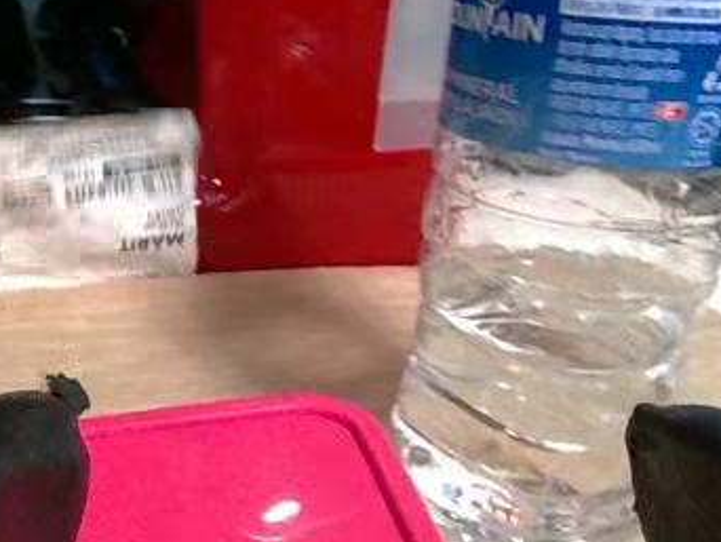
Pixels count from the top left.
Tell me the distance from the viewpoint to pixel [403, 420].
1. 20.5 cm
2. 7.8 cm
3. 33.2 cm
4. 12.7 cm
1
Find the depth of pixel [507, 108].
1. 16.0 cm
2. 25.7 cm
1
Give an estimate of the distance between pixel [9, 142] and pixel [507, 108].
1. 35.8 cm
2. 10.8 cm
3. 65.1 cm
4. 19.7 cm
4
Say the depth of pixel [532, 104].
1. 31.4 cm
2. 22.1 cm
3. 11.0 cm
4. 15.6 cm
4
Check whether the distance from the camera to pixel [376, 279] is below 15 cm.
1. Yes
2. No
2
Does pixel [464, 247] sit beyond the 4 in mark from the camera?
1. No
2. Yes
2
